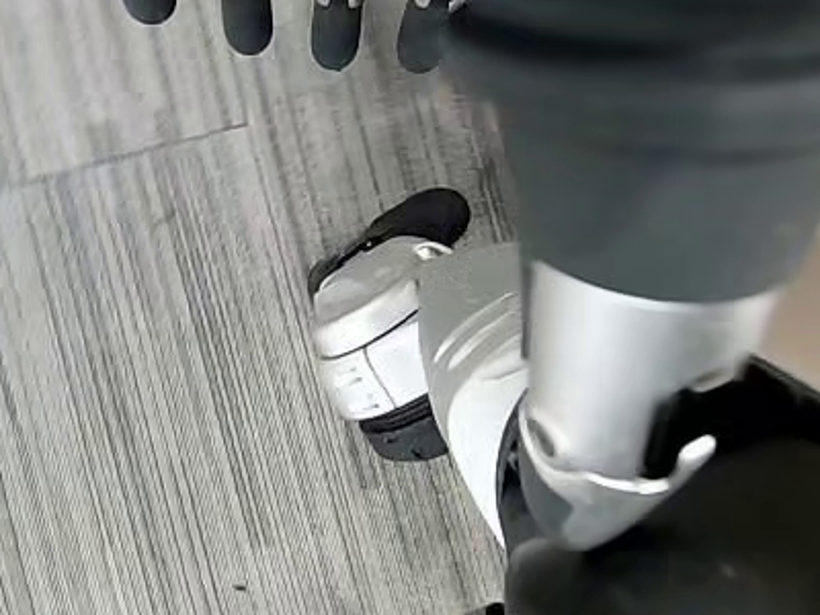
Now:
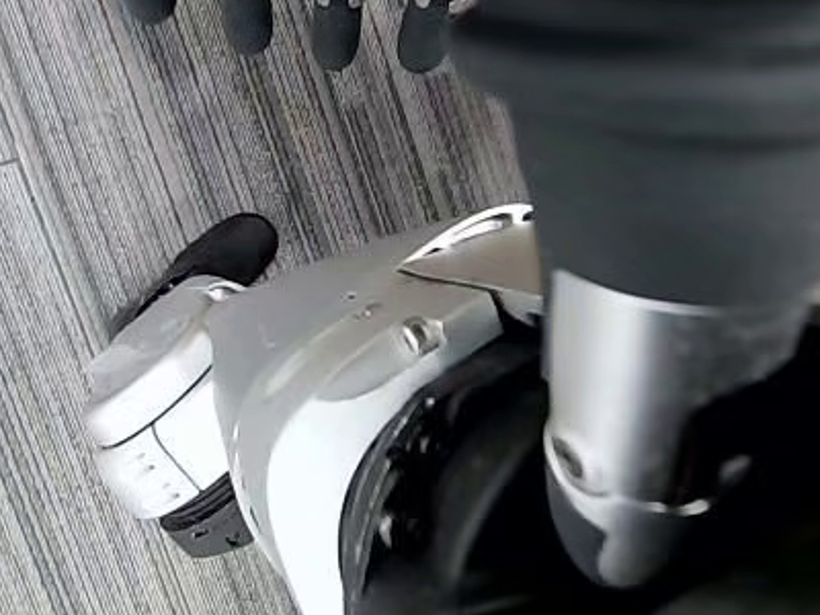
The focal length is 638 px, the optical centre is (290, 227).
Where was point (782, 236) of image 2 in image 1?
on the gripper
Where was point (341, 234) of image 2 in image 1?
hidden
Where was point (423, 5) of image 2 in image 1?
on the gripper
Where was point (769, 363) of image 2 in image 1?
on the gripper
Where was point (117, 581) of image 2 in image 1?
[298, 500]
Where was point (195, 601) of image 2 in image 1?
[365, 534]
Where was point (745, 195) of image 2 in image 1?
on the gripper
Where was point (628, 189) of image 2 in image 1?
on the gripper
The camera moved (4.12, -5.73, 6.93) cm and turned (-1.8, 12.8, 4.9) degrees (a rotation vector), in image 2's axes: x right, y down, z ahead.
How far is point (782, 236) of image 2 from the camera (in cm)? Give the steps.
Same point in image 1: it moves with the camera, so can't triangulate
Depth ~ 6.4 cm
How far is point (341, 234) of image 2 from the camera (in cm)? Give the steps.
Same point in image 1: hidden, so can't triangulate
Depth ~ 62.8 cm
